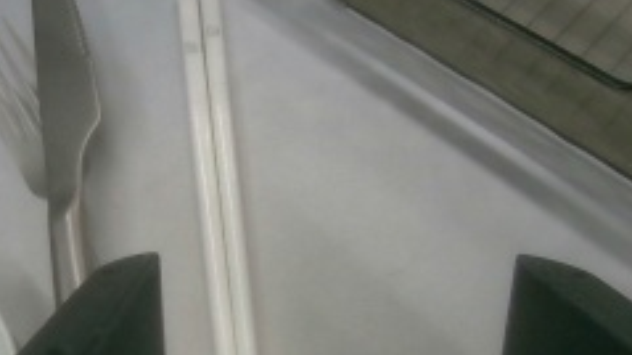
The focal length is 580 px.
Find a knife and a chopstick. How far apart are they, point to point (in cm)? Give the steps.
Knife: pixel (67, 72), depth: about 19.2 cm
Chopstick: pixel (199, 6), depth: about 21.8 cm
Offset in the image plane: about 5.2 cm
Depth offset = 21.8 - 19.2 = 2.6 cm
Straight-line distance = sqrt(offset in the image plane^2 + depth offset^2) = sqrt(5.2^2 + 2.6^2) = 5.8 cm
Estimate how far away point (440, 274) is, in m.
0.167
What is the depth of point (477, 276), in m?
0.165
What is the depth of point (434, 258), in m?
0.169
